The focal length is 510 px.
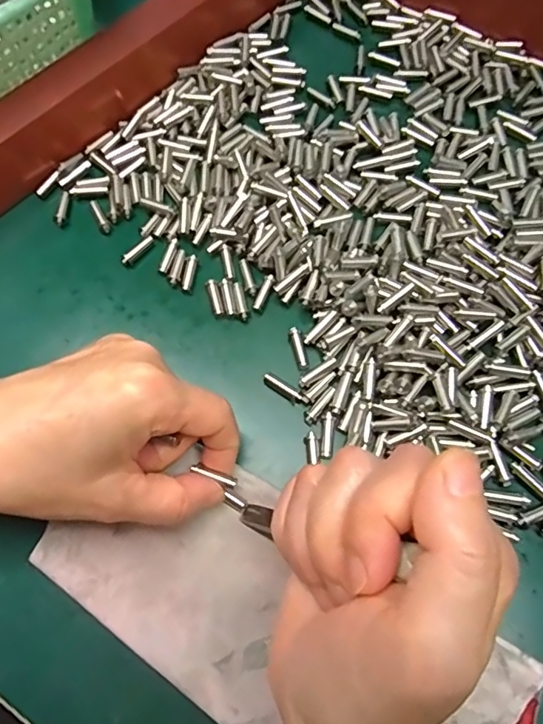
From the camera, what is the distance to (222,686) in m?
0.200

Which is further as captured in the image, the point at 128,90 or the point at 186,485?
the point at 128,90

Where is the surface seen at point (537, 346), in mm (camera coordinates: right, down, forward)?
(129, -7, 246)

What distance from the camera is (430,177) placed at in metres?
0.287

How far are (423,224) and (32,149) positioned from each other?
0.721 ft

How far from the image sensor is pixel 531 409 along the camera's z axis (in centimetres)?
23.8

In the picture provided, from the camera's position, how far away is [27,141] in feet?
0.895

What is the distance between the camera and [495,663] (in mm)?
201

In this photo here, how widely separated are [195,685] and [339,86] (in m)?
0.327

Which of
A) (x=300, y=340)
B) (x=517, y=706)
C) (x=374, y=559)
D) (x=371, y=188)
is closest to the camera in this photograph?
(x=374, y=559)

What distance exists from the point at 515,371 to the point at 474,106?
17.1 centimetres

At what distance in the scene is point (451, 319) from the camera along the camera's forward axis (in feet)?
0.839

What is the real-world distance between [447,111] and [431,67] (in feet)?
0.115

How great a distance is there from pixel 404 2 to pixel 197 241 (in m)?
0.223

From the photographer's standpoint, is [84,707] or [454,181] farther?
[454,181]

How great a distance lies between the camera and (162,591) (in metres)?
0.215

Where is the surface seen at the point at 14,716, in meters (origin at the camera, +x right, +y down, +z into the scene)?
(-0.169, 0.233, 0.332)

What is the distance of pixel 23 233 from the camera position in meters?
0.285

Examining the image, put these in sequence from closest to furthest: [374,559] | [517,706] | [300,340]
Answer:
[374,559] → [517,706] → [300,340]

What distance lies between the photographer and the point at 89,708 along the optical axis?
20.3 cm

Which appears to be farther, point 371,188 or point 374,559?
point 371,188

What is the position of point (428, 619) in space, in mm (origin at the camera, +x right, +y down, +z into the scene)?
(36, 58, 115)

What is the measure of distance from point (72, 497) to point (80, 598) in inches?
2.40
